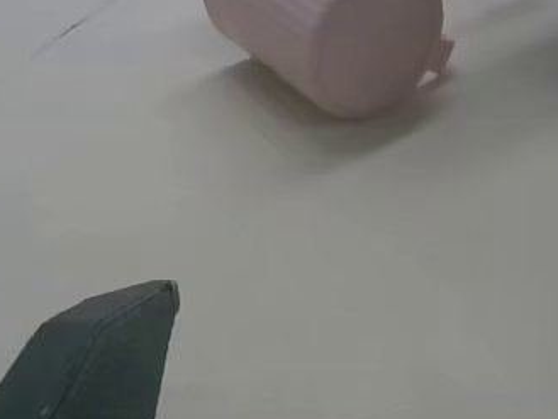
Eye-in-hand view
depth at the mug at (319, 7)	25cm
